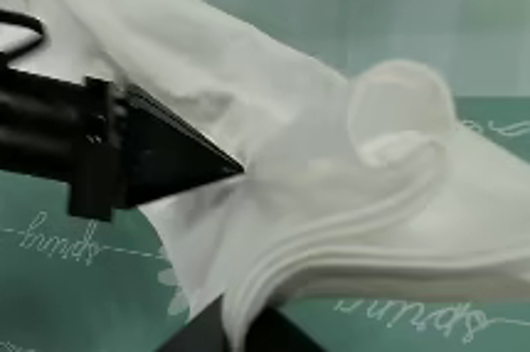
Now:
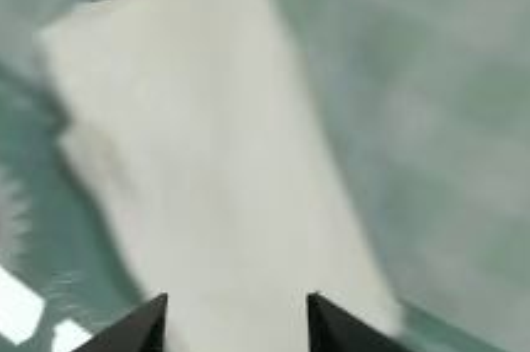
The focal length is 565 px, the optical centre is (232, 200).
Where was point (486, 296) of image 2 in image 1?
[344, 46]
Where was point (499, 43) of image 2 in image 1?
out of view
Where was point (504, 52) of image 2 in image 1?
out of view
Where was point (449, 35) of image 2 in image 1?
out of view
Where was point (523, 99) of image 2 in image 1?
out of view
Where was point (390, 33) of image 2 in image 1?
out of view
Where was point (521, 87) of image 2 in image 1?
out of view
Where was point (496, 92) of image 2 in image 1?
out of view
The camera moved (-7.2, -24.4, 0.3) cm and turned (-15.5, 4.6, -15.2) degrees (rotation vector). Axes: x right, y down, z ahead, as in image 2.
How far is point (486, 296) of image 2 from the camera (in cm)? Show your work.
In image 1: (344, 46)
Lens distortion: small
Without the rotation = (344, 46) rotated by (15.5, -4.6, 15.2) degrees = (369, -96)
Shift in y = -96 - 296 = -392 px
Pixels from centre = -96 - 200 = -296 px
Depth = (focal length * move down - pixels from centre * move ahead) / shift = (565 * (-24.4) - (-296) * 0.3) / (-392) = (-13786 - (-88.8)) / (-392) = -13697.2 / (-392) = 34.9 cm
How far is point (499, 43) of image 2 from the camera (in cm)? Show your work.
In image 1: out of view, so can't triangulate
Estimated depth ~ 32.1 cm
